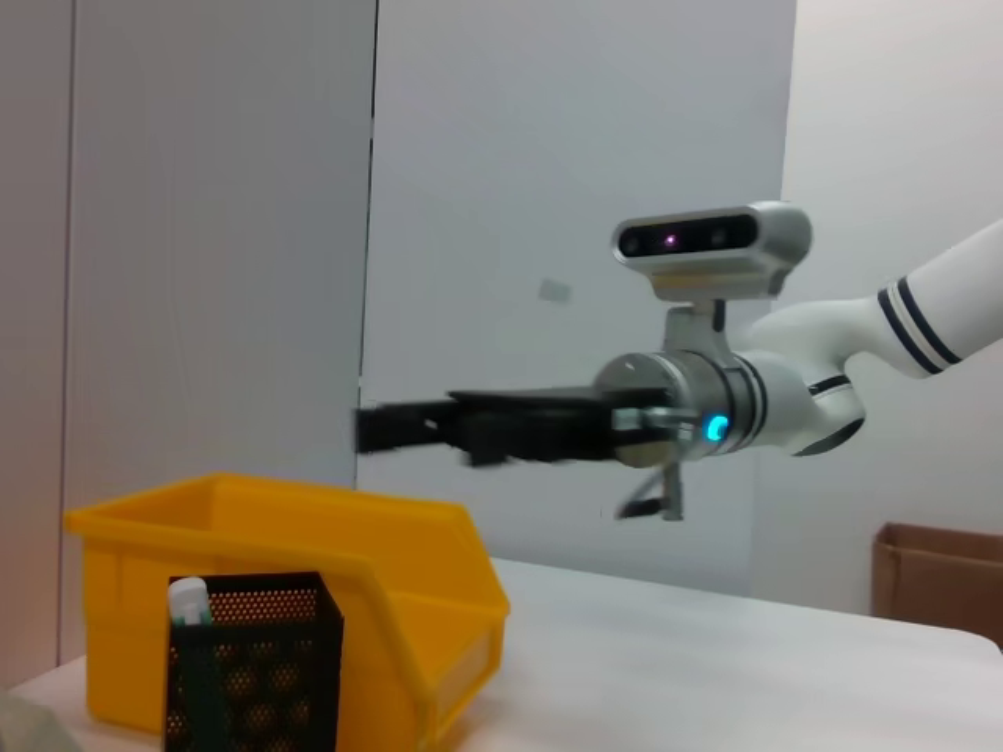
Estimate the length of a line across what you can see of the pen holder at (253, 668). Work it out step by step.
Physical size ≈ 7.1 cm
Edges: (166, 661), (340, 661)
Size in the image = 340 - 166 = 174 px
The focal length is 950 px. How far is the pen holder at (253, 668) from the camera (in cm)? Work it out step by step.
Distance = focal length · physical size / size in the image = 950 · 7.1 / 174 = 38.8 cm
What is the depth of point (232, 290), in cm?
76.7
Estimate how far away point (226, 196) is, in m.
0.75
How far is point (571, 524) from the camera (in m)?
0.94
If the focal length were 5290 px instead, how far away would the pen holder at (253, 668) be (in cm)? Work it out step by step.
Distance = focal length · physical size / size in the image = 5290 · 7.1 / 174 = 215.9 cm
